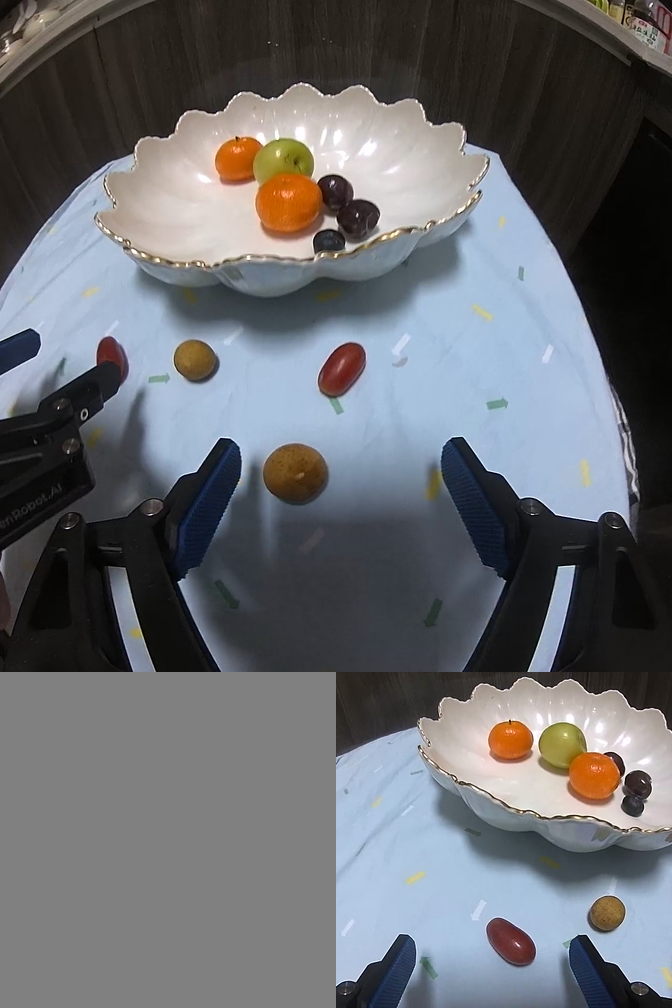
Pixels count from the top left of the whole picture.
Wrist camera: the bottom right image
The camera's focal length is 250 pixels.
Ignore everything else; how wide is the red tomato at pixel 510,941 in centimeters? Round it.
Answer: 2
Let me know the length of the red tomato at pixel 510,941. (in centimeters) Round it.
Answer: 3
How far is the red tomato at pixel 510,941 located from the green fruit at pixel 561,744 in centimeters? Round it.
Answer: 18
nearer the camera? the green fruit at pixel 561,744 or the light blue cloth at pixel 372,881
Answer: light blue cloth
